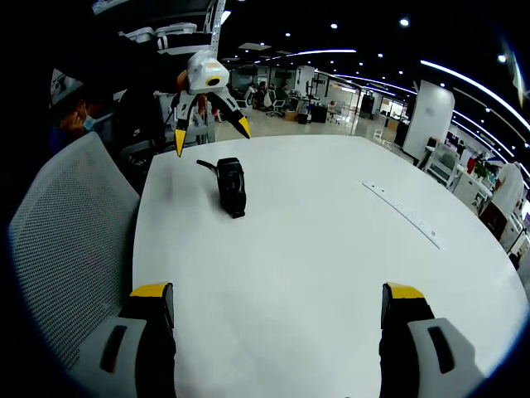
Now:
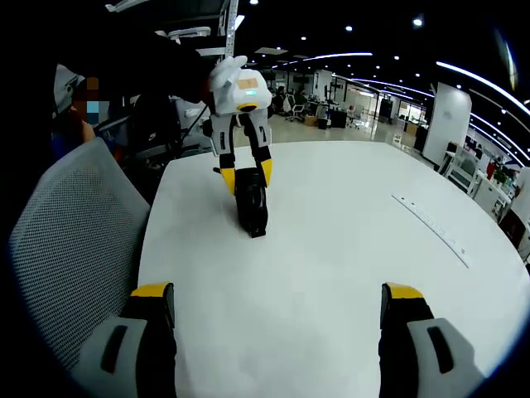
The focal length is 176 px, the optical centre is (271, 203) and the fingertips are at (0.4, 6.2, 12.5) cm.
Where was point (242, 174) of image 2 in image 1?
[223, 163]
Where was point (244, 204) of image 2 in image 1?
[225, 189]
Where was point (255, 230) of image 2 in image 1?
[236, 212]
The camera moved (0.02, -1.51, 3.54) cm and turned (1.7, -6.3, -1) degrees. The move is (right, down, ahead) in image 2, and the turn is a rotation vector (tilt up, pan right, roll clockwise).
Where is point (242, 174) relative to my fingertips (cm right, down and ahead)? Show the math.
Match in image 1: (223, 163)
Lens distortion: small
With the camera's turn undone = (223, 163) rotated by (-1.7, 6.3, 1) degrees = (244, 169)
Shift in y = 169 − 174 = -5 px, too small to triangulate
Estimated depth ≈ 27.2 cm
Right of the camera ≈ -4.6 cm
Down from the camera ≈ -4.6 cm
From the fingertips = (right, down, depth) − fingertips = (-4.6, -4.6, 27.2) − (0.4, 6.2, 12.5) = (-5.0, -10.8, 14.7) cm
Between the fingers? no
